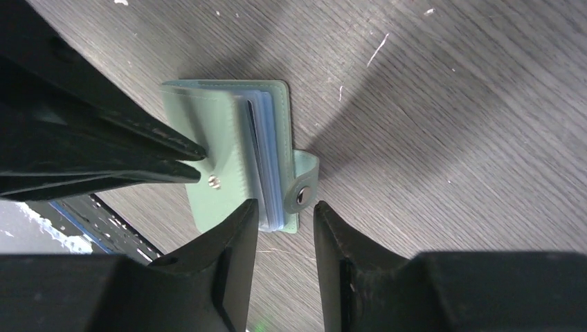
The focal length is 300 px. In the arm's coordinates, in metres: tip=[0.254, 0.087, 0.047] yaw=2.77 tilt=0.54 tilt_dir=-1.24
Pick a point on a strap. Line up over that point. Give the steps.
Strap: pixel (302, 194)
Spot straight below the gripper: (295, 190)
Error right in the image ≈ 0.002 m
Error up in the image ≈ -0.006 m
Image right, in the arm's axes = (cos(yaw), sin(yaw)) = (cos(2.77), sin(2.77)) = (-0.932, 0.363)
Image up, in the arm's axes = (-sin(yaw), cos(yaw)) = (-0.363, -0.932)
Move = error right × image right + error up × image up = 0.002 × (-0.932, 0.363) + (-0.006) × (-0.363, -0.932) = (0.000, 0.006) m
Target = tip + move = (0.254, 0.087) + (0.000, 0.006) = (0.254, 0.093) m
Distance to move = √(0.000² + 0.006²) = 0.006 m
Already lined up (within 0.02 m)? 0.006 < 0.02, so yes
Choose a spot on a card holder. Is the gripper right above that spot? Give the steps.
Card holder: pixel (221, 124)
Spot straight below the gripper: (295, 190)
Error right in the image ≈ -0.032 m
Error up in the image ≈ 0.038 m
Image right, in the arm's axes = (cos(yaw), sin(yaw)) = (cos(2.77), sin(2.77)) = (-0.932, 0.363)
Image up, in the arm's axes = (-sin(yaw), cos(yaw)) = (-0.363, -0.932)
Move = error right × image right + error up × image up = -0.032 × (-0.932, 0.363) + 0.038 × (-0.363, -0.932) = (0.016, -0.047) m
Target = tip + move = (0.254, 0.087) + (0.016, -0.047) = (0.270, 0.040) m
Distance to move = √(0.016² + (-0.047)²) = 0.050 m
Lined up (within 0.02 m)? 0.050 ≥ 0.02, so no
